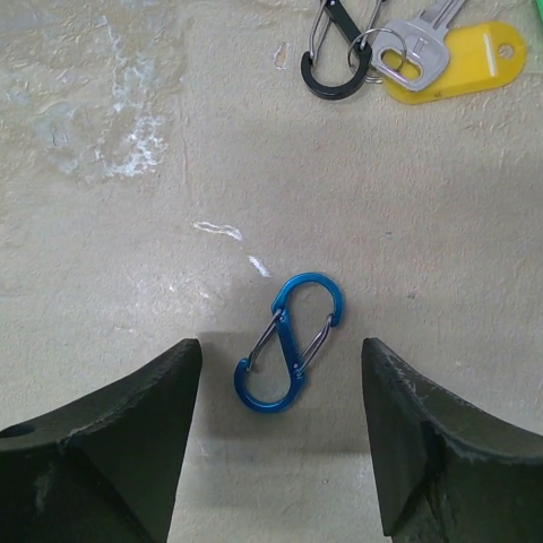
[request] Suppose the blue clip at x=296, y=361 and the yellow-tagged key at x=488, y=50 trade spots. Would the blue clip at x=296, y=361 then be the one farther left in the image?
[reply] no
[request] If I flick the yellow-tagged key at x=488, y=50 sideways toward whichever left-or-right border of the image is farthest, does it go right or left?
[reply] left
